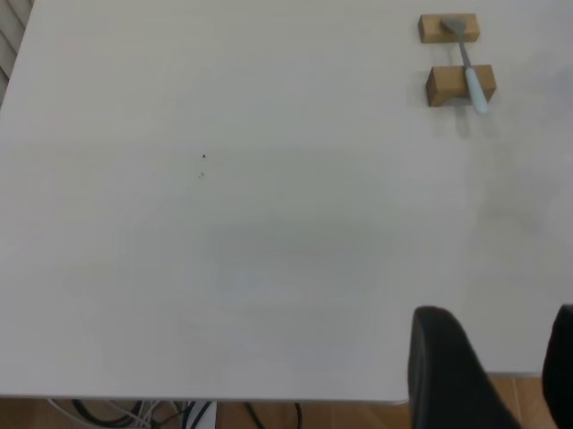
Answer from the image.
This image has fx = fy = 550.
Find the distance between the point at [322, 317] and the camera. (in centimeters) Somewhere near 47.4cm.
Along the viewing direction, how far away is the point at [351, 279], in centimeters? Estimated at 48.9cm.
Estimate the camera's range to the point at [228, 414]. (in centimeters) The point at [228, 414] sits about 109.4cm away.
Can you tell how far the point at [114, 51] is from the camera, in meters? Roughly 0.603m.
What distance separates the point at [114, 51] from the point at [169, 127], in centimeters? Straight line: 12.1cm.
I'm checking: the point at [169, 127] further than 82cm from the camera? no
